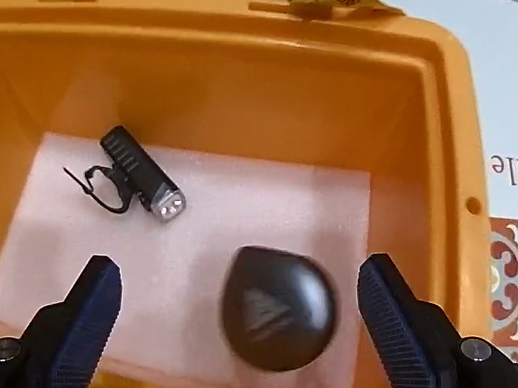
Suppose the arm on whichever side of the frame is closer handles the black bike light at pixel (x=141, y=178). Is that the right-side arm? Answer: no
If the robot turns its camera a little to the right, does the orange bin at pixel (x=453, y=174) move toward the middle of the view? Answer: yes
